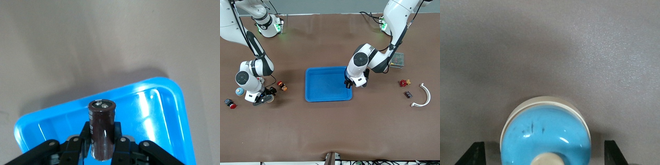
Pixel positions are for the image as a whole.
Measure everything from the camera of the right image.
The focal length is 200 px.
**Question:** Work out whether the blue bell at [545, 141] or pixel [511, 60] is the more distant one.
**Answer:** pixel [511, 60]

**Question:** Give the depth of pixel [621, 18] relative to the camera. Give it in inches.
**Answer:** 5.6 in

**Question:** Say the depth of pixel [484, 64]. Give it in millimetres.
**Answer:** 147 mm

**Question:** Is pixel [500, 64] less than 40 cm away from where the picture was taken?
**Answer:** yes

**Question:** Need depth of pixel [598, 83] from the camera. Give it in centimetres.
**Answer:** 14.9 cm

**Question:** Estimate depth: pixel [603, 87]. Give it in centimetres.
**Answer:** 14.9 cm

